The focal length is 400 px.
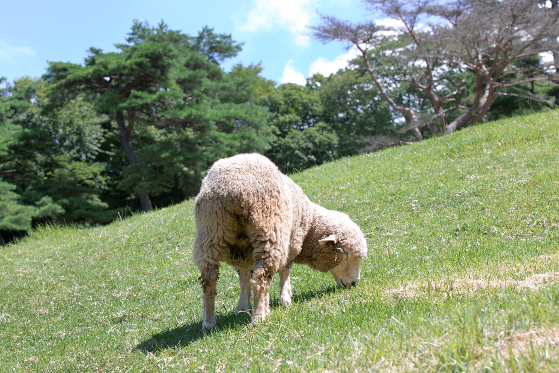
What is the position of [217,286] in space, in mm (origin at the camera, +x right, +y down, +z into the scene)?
(-947, 1534, 6133)

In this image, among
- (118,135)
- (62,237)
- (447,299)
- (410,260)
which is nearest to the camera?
(447,299)

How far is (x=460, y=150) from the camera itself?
10.2 meters

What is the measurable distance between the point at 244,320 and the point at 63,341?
2323mm

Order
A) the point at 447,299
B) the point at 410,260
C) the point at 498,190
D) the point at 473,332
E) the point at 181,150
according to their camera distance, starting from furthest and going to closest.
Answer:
the point at 181,150, the point at 498,190, the point at 410,260, the point at 447,299, the point at 473,332

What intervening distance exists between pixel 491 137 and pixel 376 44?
1913 centimetres

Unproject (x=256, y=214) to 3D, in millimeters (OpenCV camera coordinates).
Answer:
(-224, 268, 3895)

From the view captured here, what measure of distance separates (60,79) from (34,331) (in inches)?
781

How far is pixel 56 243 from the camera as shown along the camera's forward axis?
995 centimetres

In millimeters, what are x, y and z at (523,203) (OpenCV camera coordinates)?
(4326, 295, 7098)

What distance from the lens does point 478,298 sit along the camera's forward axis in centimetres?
335

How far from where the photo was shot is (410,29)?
71.6 ft

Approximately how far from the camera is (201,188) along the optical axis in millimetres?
4410

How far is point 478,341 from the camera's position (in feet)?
7.48

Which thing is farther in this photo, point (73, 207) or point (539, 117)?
point (73, 207)

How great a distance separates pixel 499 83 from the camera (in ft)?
69.3

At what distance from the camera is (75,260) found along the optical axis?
827cm

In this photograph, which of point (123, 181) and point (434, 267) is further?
point (123, 181)

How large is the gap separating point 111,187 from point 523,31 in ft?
85.6

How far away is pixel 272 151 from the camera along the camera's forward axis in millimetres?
34969

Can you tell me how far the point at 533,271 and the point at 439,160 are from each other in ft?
20.5

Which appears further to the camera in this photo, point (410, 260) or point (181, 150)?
point (181, 150)

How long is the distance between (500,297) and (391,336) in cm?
111
